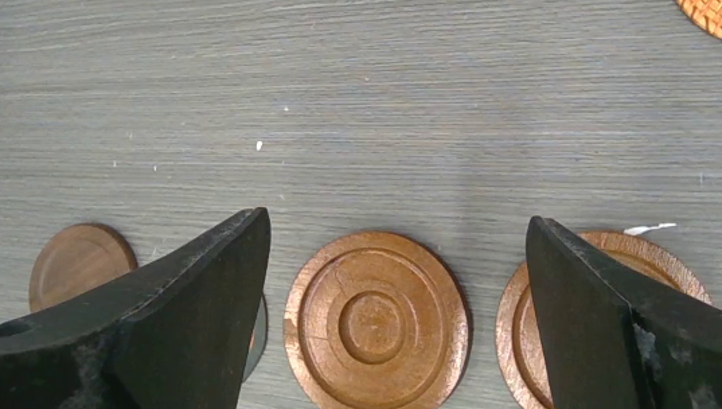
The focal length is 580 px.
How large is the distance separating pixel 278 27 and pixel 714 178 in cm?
27.2

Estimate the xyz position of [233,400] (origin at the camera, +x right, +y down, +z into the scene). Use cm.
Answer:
(-2.7, 4.2, 13.1)

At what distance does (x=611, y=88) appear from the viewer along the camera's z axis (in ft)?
0.99

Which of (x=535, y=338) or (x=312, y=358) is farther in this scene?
(x=312, y=358)

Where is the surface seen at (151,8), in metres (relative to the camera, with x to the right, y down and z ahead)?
(-0.149, -0.140, 0.415)

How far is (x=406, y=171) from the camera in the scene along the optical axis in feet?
1.11

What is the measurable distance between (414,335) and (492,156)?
0.355ft

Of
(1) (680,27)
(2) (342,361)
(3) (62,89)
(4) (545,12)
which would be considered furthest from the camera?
(3) (62,89)

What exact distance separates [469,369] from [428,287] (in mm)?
51

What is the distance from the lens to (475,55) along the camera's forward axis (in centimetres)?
32.9

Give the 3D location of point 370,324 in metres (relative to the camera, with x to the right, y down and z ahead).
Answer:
(0.006, 0.068, 0.338)

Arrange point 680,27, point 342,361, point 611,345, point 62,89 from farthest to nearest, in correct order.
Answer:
1. point 62,89
2. point 342,361
3. point 680,27
4. point 611,345

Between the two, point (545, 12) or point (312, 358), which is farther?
point (312, 358)

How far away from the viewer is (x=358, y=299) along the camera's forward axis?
34.0 cm

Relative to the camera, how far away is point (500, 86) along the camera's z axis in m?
0.32

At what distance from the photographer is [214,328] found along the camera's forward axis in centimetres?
11.5

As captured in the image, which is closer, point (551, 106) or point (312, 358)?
point (551, 106)

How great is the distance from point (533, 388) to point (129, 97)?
32.5 centimetres

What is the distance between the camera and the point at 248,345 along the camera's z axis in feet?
0.46

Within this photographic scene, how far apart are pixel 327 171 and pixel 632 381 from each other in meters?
0.29

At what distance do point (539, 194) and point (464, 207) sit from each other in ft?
0.14

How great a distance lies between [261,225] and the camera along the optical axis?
15.3 centimetres

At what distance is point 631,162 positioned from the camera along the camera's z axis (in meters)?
0.29
